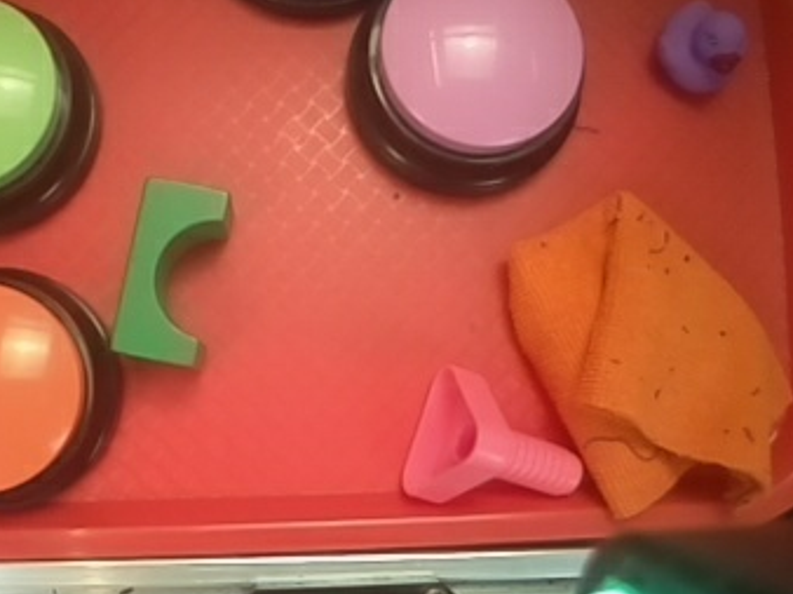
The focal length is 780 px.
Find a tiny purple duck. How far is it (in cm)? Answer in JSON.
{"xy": [700, 48], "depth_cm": 29.0}
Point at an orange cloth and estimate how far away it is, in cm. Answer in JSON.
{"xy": [653, 353], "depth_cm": 26.9}
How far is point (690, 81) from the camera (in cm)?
29.6
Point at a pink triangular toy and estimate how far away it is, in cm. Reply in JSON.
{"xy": [486, 449], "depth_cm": 26.2}
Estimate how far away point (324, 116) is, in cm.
30.0
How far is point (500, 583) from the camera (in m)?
0.28
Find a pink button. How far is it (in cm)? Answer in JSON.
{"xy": [470, 57], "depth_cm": 26.7}
